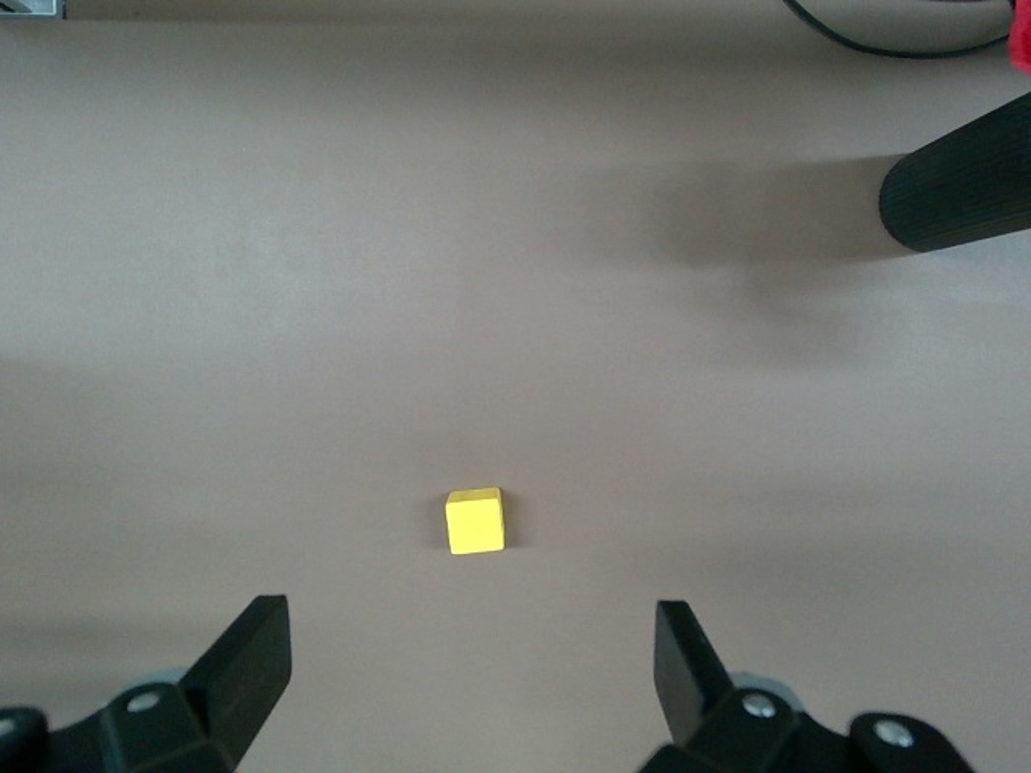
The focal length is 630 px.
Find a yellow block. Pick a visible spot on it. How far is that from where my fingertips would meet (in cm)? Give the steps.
Where the fingertips would meet: pixel (478, 615), depth ≈ 16.4 cm
Yellow block: pixel (474, 520), depth ≈ 57.5 cm
Ahead = object depth - fingertip depth = 57.5 - 16.4 = 41.1 cm
Right of the fingertips ≈ -3.1 cm
Down from the fingertips ≈ 6.2 cm
Straight-line distance = √(ahead² + right² + down²) = √(41.1² + (-3.1)² + 6.2²) = 41.7 cm
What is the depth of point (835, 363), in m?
0.605
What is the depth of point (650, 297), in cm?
60.5
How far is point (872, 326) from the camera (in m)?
0.601
